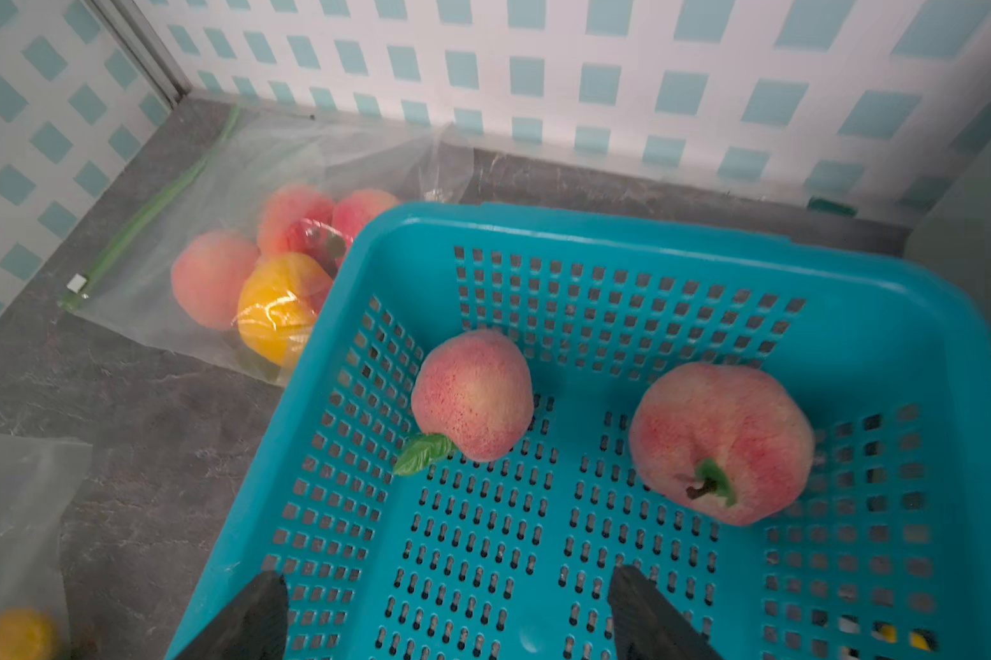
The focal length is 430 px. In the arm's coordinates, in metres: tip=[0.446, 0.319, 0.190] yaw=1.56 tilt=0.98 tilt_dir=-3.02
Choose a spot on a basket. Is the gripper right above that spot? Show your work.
Basket: at (605, 239)
Where the gripper would land: (503, 615)
Error right in the picture ≈ 0.064 m
Error up in the picture ≈ 0.147 m
Picture right, in the arm's axes = (cos(yaw), sin(yaw)) = (cos(1.56), sin(1.56)) = (0.011, 1.000)
Picture up, in the arm's axes = (-sin(yaw), cos(yaw)) = (-1.000, 0.011)
Move = error right * picture right + error up * picture up = 0.064 * (0.011, 1.000) + 0.147 * (-1.000, 0.011) = (-0.146, 0.066) m
Target = tip + move = (0.446, 0.319) + (-0.146, 0.066) = (0.300, 0.385) m
Length of the move = sqrt((-0.146)^2 + 0.066^2) = 0.160 m
Lined up (within 0.02 m)? 0.160 >= 0.02, so no
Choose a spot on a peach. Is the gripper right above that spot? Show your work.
Peach: at (472, 392)
Where the gripper would land: (503, 615)
Error right in the picture ≈ -0.006 m
Error up in the picture ≈ 0.095 m
Picture right, in the arm's axes = (cos(yaw), sin(yaw)) = (cos(1.56), sin(1.56)) = (0.011, 1.000)
Picture up, in the arm's axes = (-sin(yaw), cos(yaw)) = (-1.000, 0.011)
Move = error right * picture right + error up * picture up = -0.006 * (0.011, 1.000) + 0.095 * (-1.000, 0.011) = (-0.095, -0.005) m
Target = tip + move = (0.446, 0.319) + (-0.095, -0.005) = (0.351, 0.314) m
Length of the move = sqrt((-0.095)^2 + (-0.005)^2) = 0.095 m
Lined up (within 0.02 m)? 0.095 >= 0.02, so no
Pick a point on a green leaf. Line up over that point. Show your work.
Green leaf: at (423, 450)
Where the gripper would land: (503, 615)
Error right in the picture ≈ -0.042 m
Error up in the picture ≈ 0.082 m
Picture right, in the arm's axes = (cos(yaw), sin(yaw)) = (cos(1.56), sin(1.56)) = (0.011, 1.000)
Picture up, in the arm's axes = (-sin(yaw), cos(yaw)) = (-1.000, 0.011)
Move = error right * picture right + error up * picture up = -0.042 * (0.011, 1.000) + 0.082 * (-1.000, 0.011) = (-0.082, -0.041) m
Target = tip + move = (0.446, 0.319) + (-0.082, -0.041) = (0.364, 0.278) m
Length of the move = sqrt((-0.082)^2 + (-0.041)^2) = 0.092 m
Lined up already (within 0.02 m)? 0.092 >= 0.02, so no
